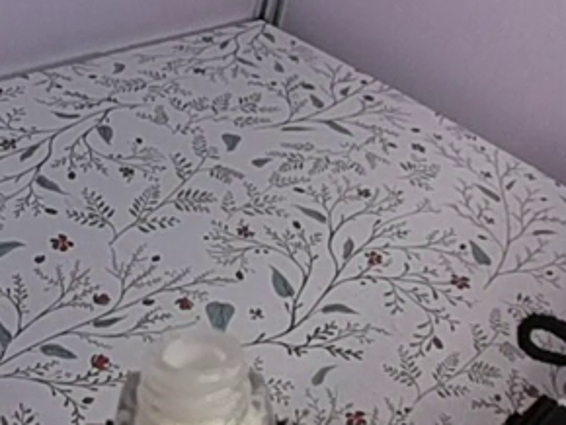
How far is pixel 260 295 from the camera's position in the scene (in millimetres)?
470

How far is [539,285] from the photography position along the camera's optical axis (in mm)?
557

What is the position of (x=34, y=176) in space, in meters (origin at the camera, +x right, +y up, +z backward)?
(-0.199, 0.026, -0.507)

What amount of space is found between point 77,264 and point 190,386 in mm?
389

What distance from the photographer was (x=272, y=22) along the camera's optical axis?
3.091ft

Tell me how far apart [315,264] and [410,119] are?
12.10 inches

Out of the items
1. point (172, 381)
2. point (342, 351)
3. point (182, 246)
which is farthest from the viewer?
point (182, 246)

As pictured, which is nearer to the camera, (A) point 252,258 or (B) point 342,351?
(B) point 342,351

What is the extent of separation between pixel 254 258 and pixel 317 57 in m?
0.410

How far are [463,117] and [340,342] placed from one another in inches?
18.43

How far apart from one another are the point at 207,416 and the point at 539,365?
1.491 ft

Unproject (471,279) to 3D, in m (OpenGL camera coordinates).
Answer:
(0.157, -0.058, -0.540)

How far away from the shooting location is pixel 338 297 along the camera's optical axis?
48.7 cm

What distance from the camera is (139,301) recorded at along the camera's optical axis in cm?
43.6

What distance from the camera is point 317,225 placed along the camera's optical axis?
0.552m

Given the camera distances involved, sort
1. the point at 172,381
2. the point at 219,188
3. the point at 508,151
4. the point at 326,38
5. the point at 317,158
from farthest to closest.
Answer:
the point at 326,38, the point at 508,151, the point at 317,158, the point at 219,188, the point at 172,381

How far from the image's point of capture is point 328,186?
0.602 meters

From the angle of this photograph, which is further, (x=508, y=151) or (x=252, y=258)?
(x=508, y=151)

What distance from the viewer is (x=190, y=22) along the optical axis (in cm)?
83.4

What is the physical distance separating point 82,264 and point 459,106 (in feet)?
1.809

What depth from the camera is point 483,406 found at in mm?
434

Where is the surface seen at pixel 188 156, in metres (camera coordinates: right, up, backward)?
(-0.084, 0.049, -0.587)

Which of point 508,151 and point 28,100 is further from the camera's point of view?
point 508,151
